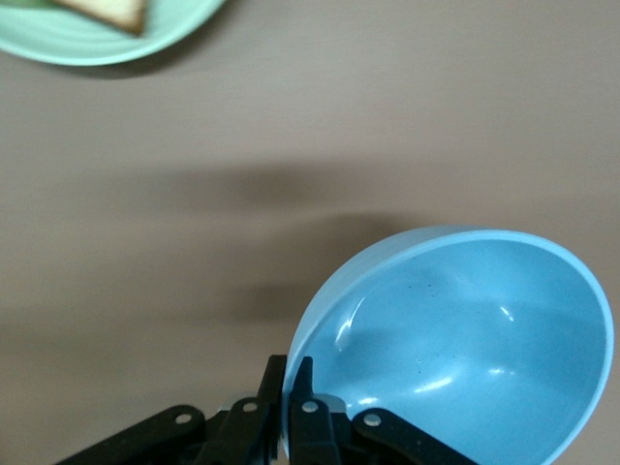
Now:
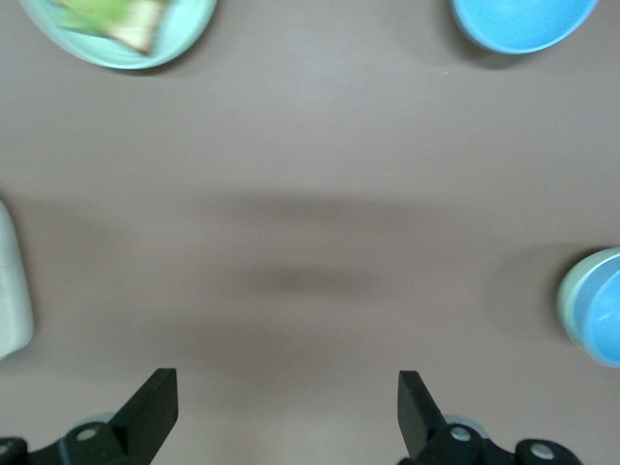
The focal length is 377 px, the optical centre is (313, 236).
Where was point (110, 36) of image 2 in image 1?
[65, 5]
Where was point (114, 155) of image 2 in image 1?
[105, 229]
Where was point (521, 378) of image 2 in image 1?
out of view
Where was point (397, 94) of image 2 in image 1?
[605, 52]
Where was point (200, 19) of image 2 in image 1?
out of view
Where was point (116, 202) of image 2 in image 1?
[121, 308]
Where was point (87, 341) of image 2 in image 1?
out of view
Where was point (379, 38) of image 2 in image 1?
out of view
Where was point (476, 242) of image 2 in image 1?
out of view
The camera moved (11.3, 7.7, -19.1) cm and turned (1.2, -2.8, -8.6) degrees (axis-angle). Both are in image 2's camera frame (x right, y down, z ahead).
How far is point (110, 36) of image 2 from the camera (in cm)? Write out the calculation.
In image 1: (65, 5)
Lens distortion: small
Without the rotation = (65, 5) rotated by (-1.2, 2.8, 8.6) degrees = (128, -10)
Shift in y = -10 - 36 = -46 px
Pixels from centre = -10 - 236 = -246 px
Depth = (focal length * move down - pixels from centre * move ahead) / shift = (377 * 7.7 - (-246) * (-19.1)) / (-46) = (2902.9 - 4698.6) / (-46) = -1795.7 / (-46) = 39.0 cm
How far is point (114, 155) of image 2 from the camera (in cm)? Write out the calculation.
In image 1: (105, 229)
Lens distortion: small
Without the rotation = (105, 229) rotated by (-1.2, 2.8, 8.6) degrees = (131, 208)
Shift in y = 208 - 155 = 53 px
Pixels from centre = 208 - 236 = -28 px
Depth = (focal length * move down - pixels from centre * move ahead) / shift = (377 * 7.7 - (-28) * (-19.1)) / 53 = (2902.9 - 534.8) / 53 = 2368.1 / 53 = 44.7 cm
